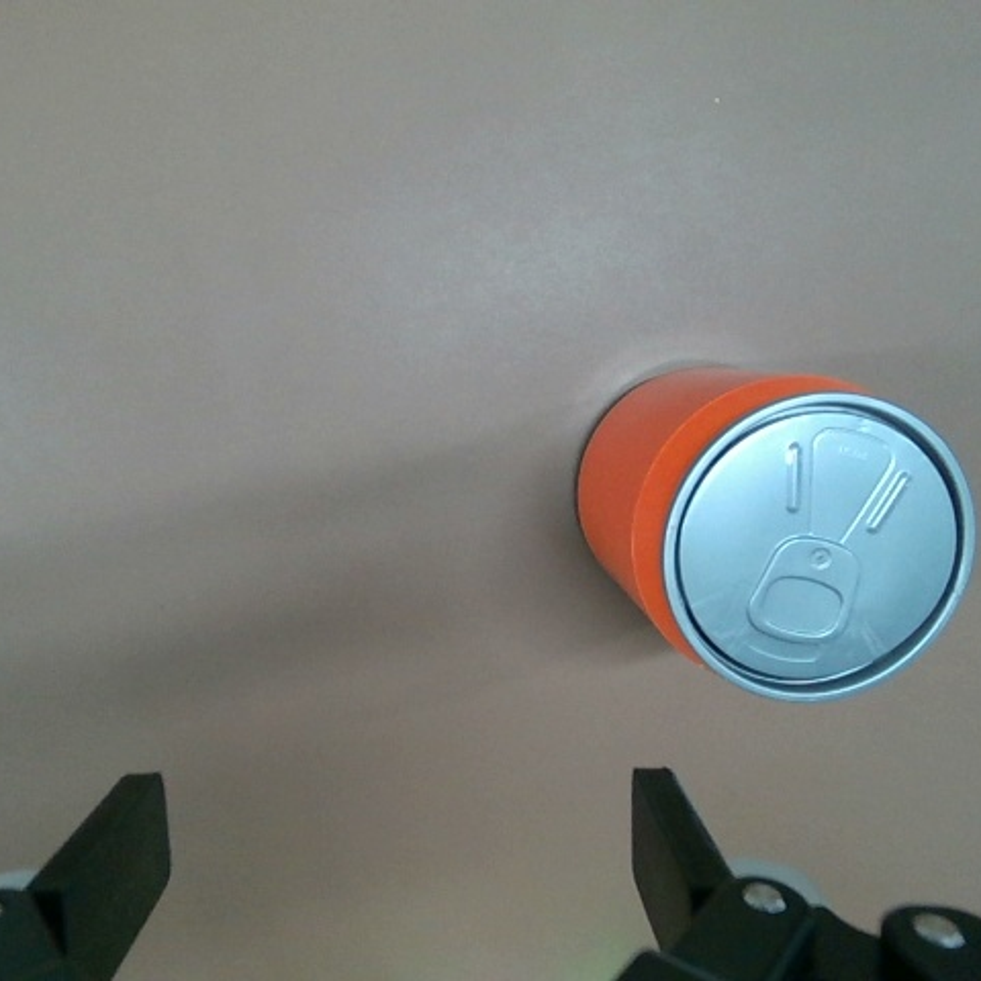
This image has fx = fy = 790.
**Question:** How far do the arm's fingertips sit from the grey pull-tab lid at (x=816, y=554)? Answer in a sentence.
**Answer:** Distance is 12.7 inches.

